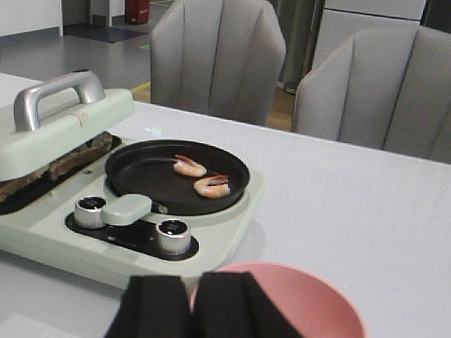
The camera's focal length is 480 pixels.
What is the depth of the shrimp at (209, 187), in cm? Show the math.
Physical size ≈ 3.6 cm
Edge pixels: (195, 189), (227, 185)
Apparent size = √((227 - 195)² + (189 - 185)²) = 32 px
Distance from the camera = focal length · physical size / apparent size = 480 · 3.6 / 32 = 54.0 cm
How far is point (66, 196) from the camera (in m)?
0.502
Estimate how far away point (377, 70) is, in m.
1.258
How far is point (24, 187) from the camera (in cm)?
50.6
